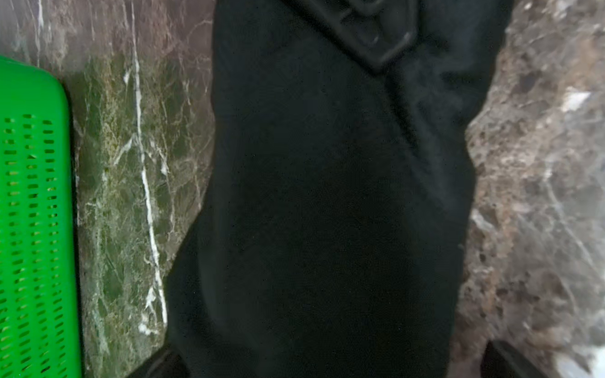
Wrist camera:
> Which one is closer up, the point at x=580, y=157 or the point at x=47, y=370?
Looks like the point at x=580, y=157.
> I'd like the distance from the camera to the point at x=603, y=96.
The depth is 8.2 cm.
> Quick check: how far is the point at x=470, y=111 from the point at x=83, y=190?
Around 31.6 cm, point to point.
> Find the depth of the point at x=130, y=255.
The point at x=130, y=255 sits about 25.9 cm away.
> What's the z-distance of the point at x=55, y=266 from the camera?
Looks like 29.4 cm.
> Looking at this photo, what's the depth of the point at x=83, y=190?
That's 29.5 cm.
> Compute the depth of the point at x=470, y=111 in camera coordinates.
About 10.1 cm.
